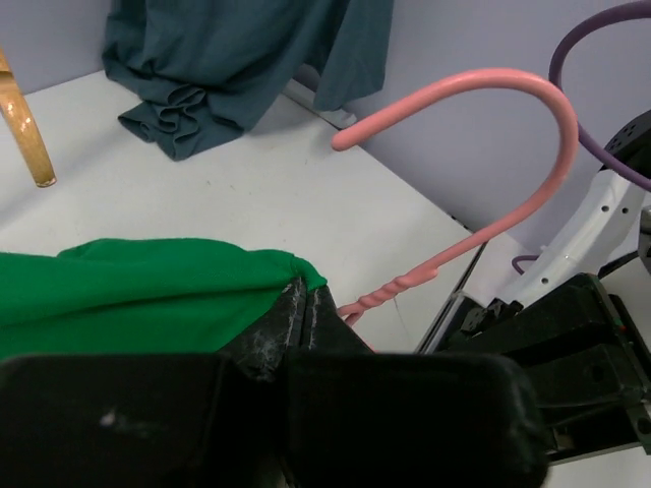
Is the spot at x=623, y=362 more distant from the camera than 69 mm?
Yes.
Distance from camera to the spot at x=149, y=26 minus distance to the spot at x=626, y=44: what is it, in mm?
121 mm.
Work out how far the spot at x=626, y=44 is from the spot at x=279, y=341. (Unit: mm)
625 mm.
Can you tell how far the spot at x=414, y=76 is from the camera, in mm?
663 mm.
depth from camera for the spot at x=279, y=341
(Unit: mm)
89 mm.
